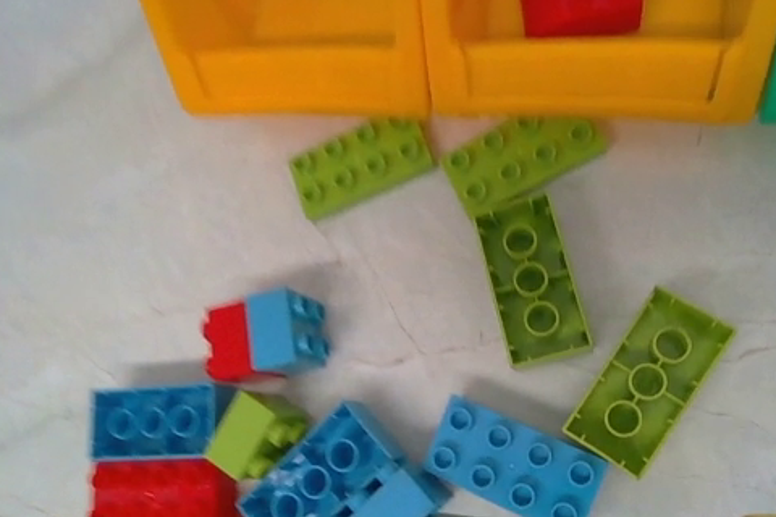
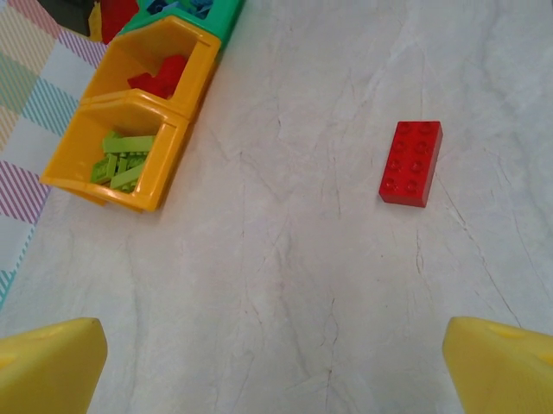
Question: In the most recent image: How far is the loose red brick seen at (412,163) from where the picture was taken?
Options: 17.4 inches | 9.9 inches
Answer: 9.9 inches

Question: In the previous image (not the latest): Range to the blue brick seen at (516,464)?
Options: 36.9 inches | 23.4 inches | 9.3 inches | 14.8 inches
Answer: 9.3 inches

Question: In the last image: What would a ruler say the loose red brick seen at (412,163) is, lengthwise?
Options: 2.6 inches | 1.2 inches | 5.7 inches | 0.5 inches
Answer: 2.6 inches

